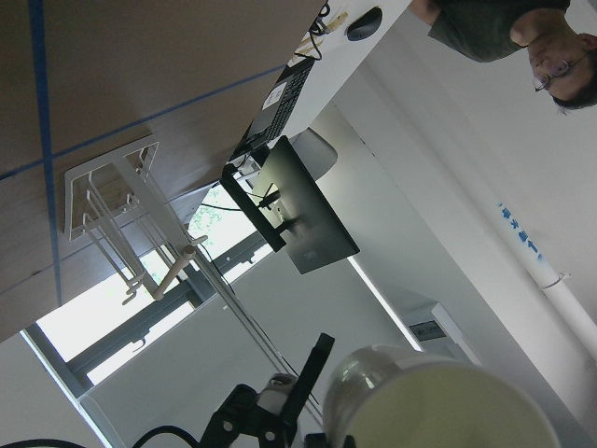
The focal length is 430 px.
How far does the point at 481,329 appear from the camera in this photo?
8.051 ft

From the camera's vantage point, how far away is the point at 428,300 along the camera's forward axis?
263.4 centimetres

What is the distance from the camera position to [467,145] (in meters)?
2.620

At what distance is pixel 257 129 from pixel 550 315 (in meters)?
2.199

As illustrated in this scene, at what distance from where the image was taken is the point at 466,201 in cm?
246.9

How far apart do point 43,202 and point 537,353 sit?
2.524 meters

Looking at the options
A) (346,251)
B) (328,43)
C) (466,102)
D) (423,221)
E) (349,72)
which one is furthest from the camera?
(466,102)

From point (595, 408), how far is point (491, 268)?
0.988 m

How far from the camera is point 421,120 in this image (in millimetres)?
2450

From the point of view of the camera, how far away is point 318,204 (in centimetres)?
99.8

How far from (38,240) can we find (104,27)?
0.424 m

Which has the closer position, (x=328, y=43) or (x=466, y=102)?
(x=328, y=43)

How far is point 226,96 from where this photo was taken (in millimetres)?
669

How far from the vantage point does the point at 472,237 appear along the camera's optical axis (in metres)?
2.410

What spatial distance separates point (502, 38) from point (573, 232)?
5.358 feet

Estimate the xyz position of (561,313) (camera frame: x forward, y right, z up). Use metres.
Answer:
(2.429, 1.472, -0.487)

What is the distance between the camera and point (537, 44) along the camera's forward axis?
4.382ft

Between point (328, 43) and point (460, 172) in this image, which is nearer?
point (328, 43)

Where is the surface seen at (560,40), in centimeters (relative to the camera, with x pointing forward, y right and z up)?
(128.9, 78.1, 55.6)

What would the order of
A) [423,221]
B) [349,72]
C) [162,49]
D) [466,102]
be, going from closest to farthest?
[162,49] → [349,72] → [423,221] → [466,102]

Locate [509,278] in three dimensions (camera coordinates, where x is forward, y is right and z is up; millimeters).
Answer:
(2423, 1178, -291)

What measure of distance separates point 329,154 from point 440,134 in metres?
0.658

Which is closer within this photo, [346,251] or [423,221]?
[346,251]
